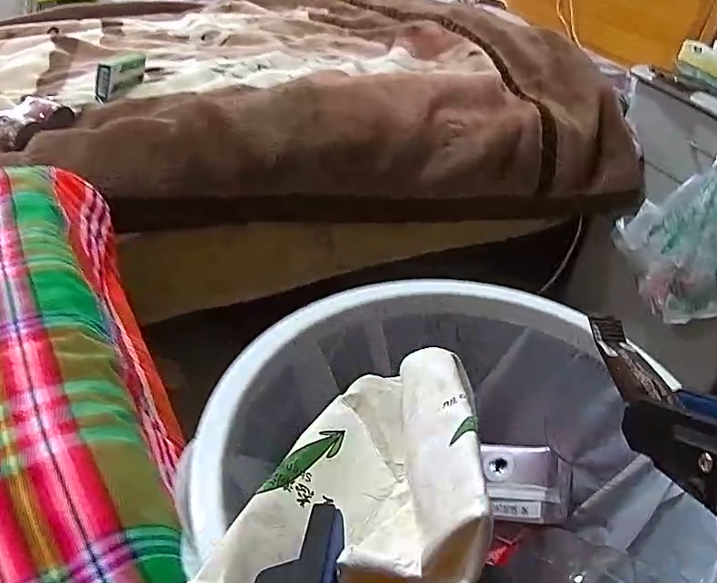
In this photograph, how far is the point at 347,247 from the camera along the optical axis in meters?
0.758

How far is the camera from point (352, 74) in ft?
2.744

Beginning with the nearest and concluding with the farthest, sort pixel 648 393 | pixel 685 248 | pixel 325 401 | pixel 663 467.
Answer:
1. pixel 663 467
2. pixel 648 393
3. pixel 325 401
4. pixel 685 248

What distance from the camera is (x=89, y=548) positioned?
155 millimetres

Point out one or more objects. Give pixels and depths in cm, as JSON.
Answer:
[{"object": "flat silver-grey pack", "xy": [516, 480], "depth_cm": 24.2}, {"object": "crushed paper cup", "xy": [384, 493], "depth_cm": 10.8}, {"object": "white bin", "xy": [248, 393], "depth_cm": 22.3}]

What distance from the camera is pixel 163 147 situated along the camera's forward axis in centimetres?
58.7

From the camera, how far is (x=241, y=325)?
0.808 meters

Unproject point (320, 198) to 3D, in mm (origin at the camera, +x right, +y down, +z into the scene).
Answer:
(-48, -117, 691)

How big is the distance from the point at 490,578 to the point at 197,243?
1.973 feet

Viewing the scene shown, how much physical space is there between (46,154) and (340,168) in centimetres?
35.4

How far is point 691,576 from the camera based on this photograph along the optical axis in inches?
7.64

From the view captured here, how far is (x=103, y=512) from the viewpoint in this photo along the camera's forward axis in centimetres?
16.5

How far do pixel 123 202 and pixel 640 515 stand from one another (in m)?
0.558

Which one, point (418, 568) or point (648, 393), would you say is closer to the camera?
point (418, 568)

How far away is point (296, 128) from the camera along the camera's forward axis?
0.655 metres

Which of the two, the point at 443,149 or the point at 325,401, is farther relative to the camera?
the point at 443,149

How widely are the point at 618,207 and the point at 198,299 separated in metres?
0.713

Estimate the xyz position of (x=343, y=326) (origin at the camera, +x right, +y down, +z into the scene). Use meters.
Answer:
(-0.007, 0.017, 0.274)
